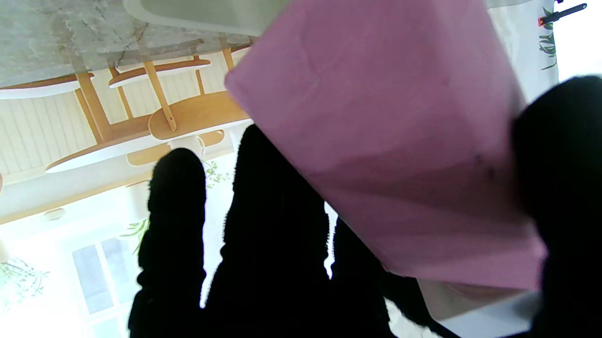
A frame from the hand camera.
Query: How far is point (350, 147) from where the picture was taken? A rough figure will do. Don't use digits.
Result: sixty-two millimetres
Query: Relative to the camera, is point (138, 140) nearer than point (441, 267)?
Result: no
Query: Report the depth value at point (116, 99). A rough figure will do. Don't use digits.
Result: three hundred ninety-three millimetres
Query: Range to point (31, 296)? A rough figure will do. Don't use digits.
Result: three hundred forty-nine millimetres
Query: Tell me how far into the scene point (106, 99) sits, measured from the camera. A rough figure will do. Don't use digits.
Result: three hundred ninety millimetres
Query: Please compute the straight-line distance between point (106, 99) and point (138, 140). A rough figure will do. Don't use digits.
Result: eighty millimetres
